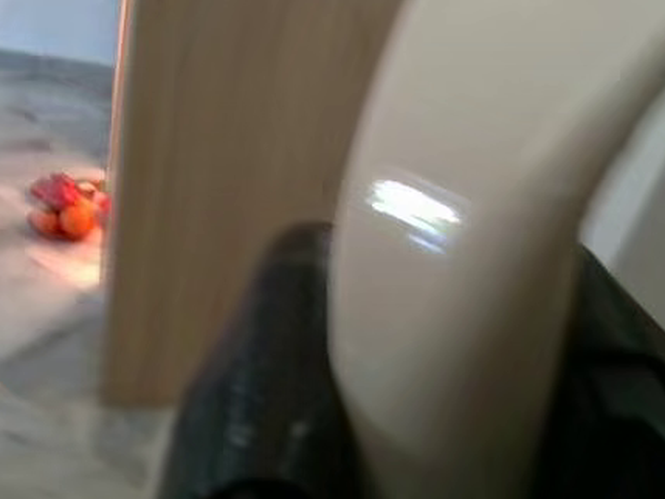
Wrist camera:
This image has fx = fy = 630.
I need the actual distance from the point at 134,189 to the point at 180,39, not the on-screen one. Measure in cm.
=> 22.3cm
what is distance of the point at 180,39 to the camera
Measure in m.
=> 0.817m
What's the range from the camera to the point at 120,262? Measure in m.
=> 0.955m
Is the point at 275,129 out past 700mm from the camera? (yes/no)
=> yes
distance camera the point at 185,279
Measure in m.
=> 1.004m
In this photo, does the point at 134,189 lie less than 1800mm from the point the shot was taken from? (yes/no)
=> yes
